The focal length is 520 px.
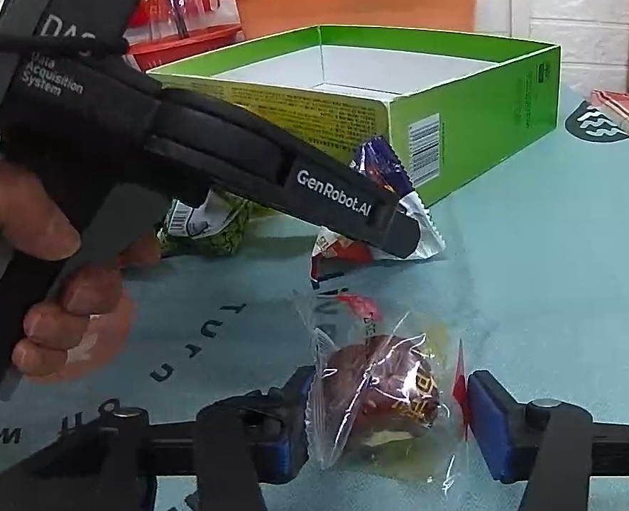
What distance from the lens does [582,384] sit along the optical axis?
0.16 m

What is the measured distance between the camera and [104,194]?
0.445 feet

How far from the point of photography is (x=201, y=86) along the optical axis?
1.163 ft

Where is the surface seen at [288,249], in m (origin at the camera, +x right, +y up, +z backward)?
(-0.013, 0.003, -0.273)

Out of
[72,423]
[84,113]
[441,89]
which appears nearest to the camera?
[84,113]

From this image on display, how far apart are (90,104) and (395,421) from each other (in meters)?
0.10

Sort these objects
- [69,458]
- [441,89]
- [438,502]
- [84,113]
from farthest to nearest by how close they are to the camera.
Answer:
[441,89], [438,502], [84,113], [69,458]

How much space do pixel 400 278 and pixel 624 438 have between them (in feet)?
0.53

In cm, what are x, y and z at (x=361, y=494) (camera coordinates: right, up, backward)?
(1.1, -6.6, -13.5)

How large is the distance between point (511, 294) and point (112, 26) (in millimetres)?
180

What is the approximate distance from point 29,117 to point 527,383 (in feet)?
0.56

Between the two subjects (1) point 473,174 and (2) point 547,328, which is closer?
(2) point 547,328

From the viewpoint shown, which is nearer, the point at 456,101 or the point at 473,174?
the point at 456,101

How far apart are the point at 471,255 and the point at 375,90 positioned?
313mm

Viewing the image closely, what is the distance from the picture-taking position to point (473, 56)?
1.335ft

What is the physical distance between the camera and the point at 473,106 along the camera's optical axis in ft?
0.94

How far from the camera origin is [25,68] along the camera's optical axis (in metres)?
0.10

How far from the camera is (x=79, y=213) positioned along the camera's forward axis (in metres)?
0.13

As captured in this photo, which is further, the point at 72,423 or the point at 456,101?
the point at 456,101

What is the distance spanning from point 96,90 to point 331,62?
18.29 inches

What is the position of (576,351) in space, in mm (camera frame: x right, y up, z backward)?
(96, -36, -177)

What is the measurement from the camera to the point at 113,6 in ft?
0.36

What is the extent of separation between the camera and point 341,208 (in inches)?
5.73
